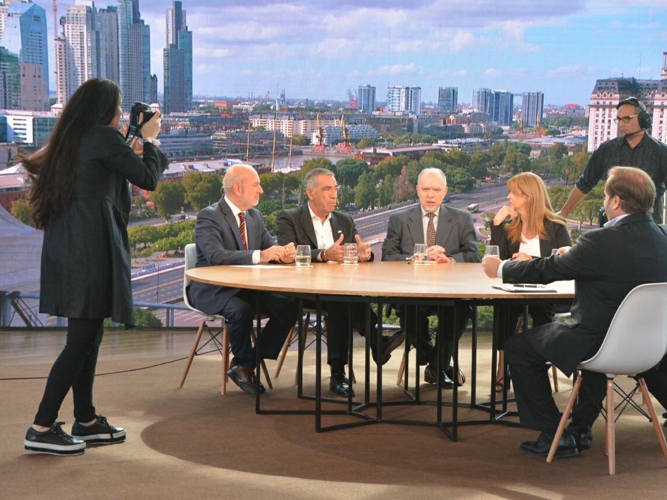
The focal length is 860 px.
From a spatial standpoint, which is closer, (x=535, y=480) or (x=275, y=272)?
(x=535, y=480)

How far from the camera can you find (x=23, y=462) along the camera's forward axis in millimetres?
3680

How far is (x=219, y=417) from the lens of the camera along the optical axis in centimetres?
450

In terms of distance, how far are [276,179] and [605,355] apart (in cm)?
514

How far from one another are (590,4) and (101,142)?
5499 mm

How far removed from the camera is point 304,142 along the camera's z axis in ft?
27.6

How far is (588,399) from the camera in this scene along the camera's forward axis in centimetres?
385

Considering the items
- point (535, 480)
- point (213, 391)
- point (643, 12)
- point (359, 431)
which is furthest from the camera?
point (643, 12)

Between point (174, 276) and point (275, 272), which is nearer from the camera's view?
point (275, 272)

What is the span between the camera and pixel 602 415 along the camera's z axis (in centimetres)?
450

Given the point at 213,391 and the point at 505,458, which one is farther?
the point at 213,391

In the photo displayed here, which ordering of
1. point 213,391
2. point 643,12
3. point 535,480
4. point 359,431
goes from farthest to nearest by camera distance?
point 643,12 → point 213,391 → point 359,431 → point 535,480

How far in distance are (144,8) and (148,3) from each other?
6cm

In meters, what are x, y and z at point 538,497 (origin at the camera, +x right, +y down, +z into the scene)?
(0.79, 0.95, 3.29)

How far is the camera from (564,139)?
8.16 m

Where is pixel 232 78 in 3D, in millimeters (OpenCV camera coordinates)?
(-961, -1622, 8140)

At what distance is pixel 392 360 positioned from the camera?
6268 millimetres

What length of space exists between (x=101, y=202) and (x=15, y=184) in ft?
14.6

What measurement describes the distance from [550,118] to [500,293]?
15.4 ft

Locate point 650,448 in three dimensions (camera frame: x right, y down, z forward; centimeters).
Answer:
(149, 93, 400)

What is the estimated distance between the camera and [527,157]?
8.25 metres

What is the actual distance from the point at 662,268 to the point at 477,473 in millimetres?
1151

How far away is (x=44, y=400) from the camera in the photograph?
3702mm
